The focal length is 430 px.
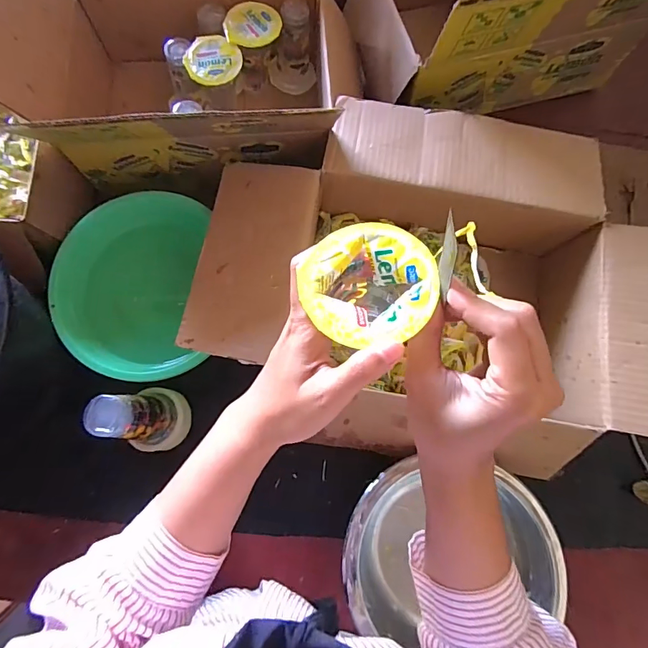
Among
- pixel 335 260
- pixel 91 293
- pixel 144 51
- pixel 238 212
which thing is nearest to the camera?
pixel 335 260

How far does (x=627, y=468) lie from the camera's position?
0.57m

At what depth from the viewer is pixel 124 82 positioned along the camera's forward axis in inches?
25.22

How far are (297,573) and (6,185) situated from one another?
63.1cm

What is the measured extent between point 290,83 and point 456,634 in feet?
2.27

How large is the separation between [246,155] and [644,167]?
59.5 cm

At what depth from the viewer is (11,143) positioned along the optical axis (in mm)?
548

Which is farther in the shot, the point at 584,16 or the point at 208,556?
the point at 584,16

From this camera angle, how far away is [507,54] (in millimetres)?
537

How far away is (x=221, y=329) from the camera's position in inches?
18.49

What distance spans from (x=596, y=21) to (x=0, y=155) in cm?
80.3

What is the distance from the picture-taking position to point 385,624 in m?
0.48

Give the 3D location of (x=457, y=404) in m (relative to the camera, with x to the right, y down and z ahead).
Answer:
(0.067, 0.039, 0.225)

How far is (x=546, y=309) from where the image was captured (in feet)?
1.95

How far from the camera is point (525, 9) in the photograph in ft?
1.48

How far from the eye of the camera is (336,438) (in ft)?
1.67

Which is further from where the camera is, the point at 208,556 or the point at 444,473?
the point at 208,556

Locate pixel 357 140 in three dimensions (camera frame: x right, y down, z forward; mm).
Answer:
(39, -220, 492)

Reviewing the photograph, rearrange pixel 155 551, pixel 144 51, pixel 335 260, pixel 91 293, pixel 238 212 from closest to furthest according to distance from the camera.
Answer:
pixel 335 260 → pixel 155 551 → pixel 238 212 → pixel 91 293 → pixel 144 51

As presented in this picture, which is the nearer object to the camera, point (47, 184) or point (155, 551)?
point (155, 551)

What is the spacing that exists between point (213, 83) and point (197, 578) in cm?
53.5

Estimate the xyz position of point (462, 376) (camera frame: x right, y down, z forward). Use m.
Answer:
(0.071, 0.026, 0.229)

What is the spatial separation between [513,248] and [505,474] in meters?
0.30
